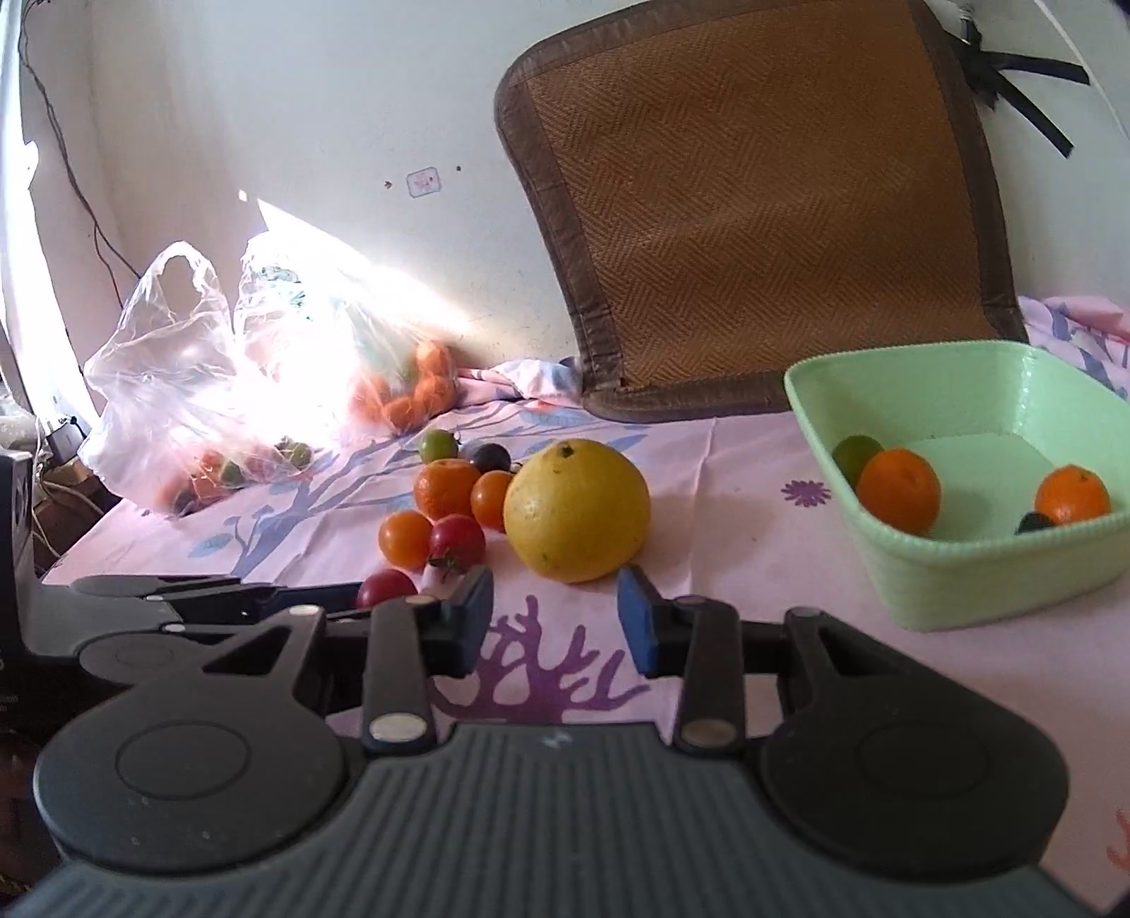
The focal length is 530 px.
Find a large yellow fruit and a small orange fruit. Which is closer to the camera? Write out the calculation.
Large yellow fruit: at (578, 505), depth: about 20.5 cm
Small orange fruit: at (900, 489), depth: about 17.2 cm
Comparison: 17.2 < 20.5
Closer: small orange fruit
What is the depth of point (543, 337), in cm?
48.0
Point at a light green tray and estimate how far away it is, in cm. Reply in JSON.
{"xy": [994, 412], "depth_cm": 22.3}
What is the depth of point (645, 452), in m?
0.314
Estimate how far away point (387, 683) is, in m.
0.066
